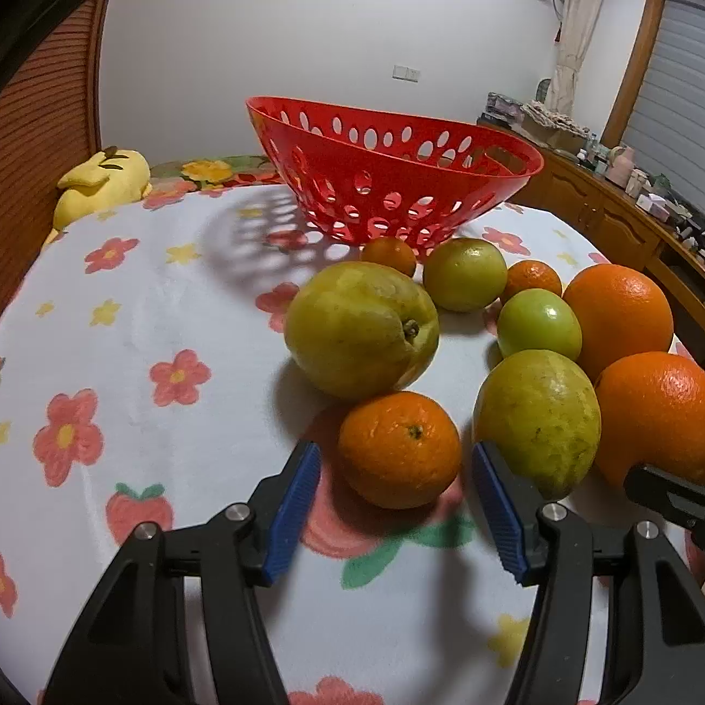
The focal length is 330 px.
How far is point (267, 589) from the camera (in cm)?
9.3
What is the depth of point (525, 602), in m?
0.107
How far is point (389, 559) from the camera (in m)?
0.112
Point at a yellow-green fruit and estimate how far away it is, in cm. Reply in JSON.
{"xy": [363, 329], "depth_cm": 11.2}
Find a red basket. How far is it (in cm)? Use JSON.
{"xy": [369, 174], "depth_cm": 16.3}
